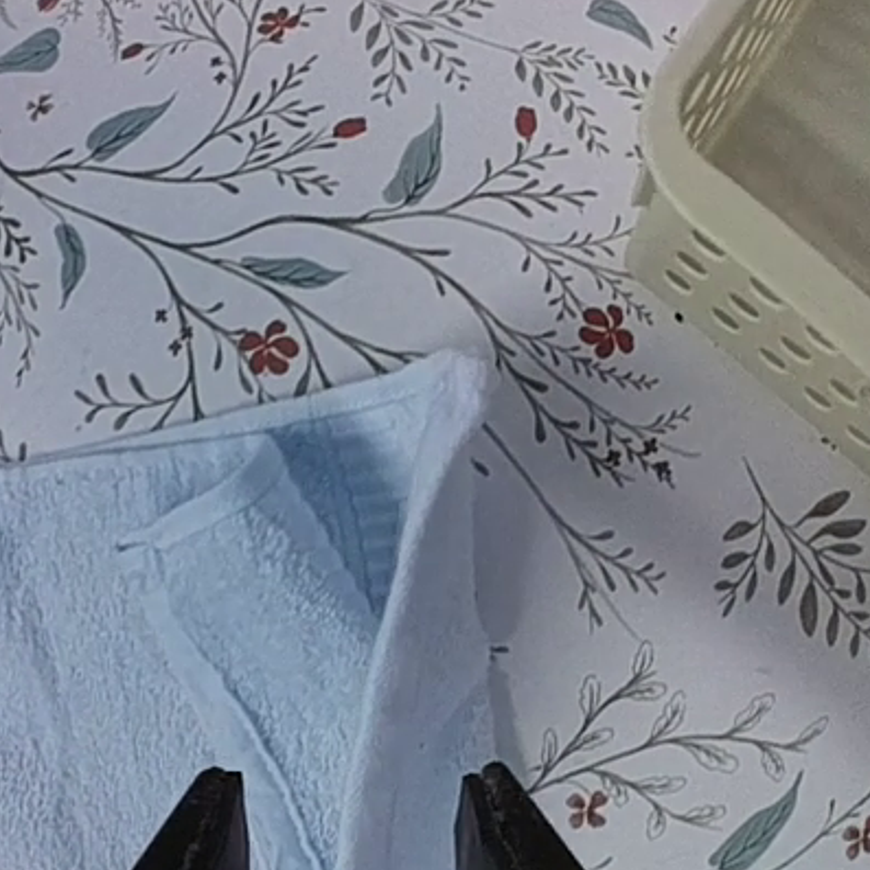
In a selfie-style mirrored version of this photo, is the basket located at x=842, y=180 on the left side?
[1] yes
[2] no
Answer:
[1]
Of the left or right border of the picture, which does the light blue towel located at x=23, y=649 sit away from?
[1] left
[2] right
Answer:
[2]
